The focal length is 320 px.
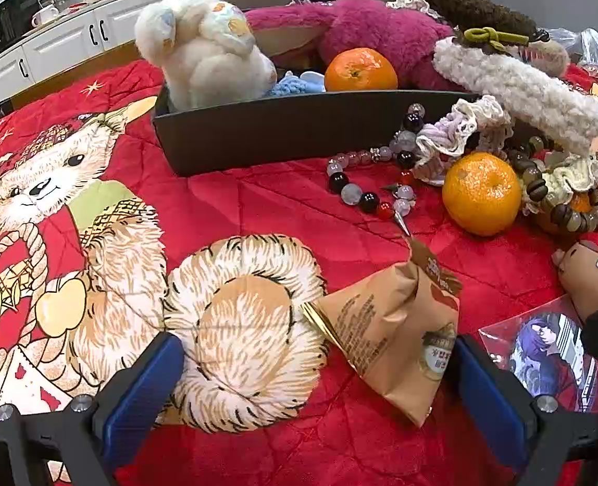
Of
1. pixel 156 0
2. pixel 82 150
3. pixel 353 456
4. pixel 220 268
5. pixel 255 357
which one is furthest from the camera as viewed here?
pixel 156 0

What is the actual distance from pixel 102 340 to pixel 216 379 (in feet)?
0.17

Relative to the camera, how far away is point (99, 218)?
0.15 metres

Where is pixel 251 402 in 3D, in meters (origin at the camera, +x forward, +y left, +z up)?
(0.099, 0.017, -0.054)

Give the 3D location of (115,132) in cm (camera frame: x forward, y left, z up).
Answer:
(20.0, 13.8, 8.2)

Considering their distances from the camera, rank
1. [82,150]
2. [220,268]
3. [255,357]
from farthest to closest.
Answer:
[82,150] > [220,268] > [255,357]

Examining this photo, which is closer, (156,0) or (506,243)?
(506,243)

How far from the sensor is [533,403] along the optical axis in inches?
2.40

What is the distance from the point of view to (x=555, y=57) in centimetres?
17.1

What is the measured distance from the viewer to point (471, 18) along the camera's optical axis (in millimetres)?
167

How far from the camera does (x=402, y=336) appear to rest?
8.1 centimetres

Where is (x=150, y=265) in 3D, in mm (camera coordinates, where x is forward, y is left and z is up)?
(131, 66, -10)

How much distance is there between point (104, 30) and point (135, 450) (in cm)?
164.7

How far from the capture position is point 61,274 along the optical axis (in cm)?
12.8

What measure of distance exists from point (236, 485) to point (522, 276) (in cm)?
14.6

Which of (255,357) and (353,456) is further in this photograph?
(255,357)

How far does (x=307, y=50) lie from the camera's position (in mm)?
188

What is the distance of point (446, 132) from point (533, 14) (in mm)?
982

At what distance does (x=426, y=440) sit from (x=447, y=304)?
0.05 metres

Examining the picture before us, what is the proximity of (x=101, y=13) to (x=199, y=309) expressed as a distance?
1600mm

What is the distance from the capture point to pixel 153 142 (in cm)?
18.8

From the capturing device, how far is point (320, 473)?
0.273 ft
